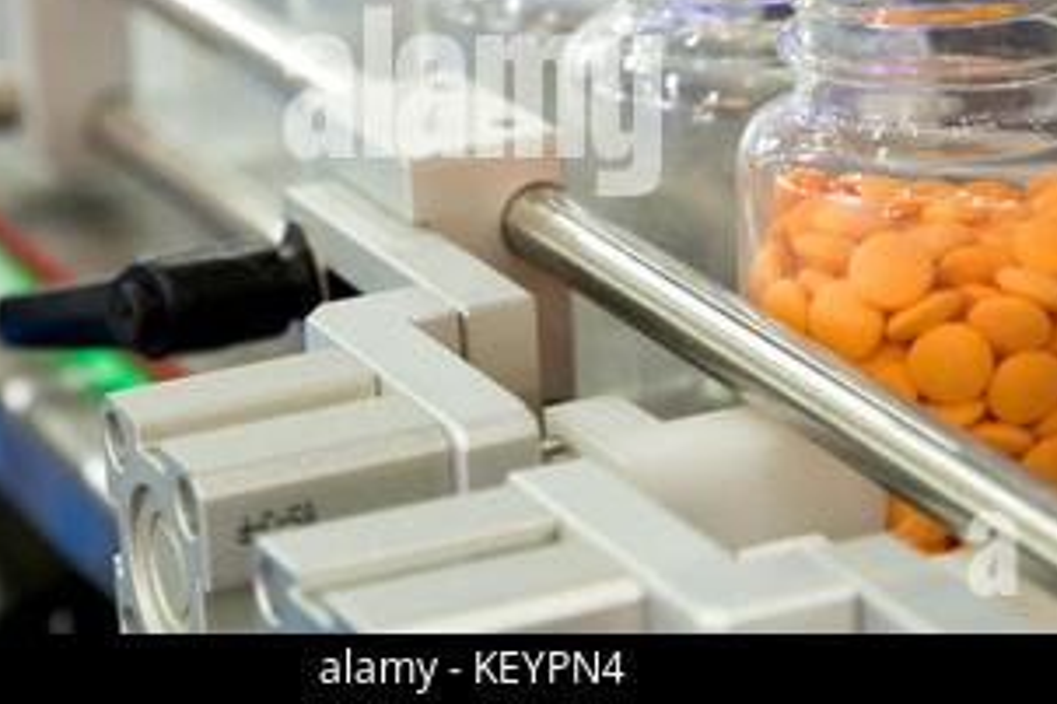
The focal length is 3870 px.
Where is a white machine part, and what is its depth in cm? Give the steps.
Location: (593, 572)
Edges: (257, 558), (1027, 628)
Apparent span = √((1027 − 257)² + (628 − 558)²) = 773 px
Actual span ≈ 9.8 cm
Depth = focal length × actual span ÷ apparent span = 3870 × 9.8 ÷ 773 = 49.1 cm
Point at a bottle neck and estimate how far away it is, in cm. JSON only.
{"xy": [946, 22], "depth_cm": 56.1}
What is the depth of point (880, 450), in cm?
51.8
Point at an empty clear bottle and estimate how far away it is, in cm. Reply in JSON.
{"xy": [673, 89], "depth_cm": 62.5}
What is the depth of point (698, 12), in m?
0.63
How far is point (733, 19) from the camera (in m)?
0.63
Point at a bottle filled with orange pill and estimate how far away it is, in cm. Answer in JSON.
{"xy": [964, 208], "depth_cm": 55.3}
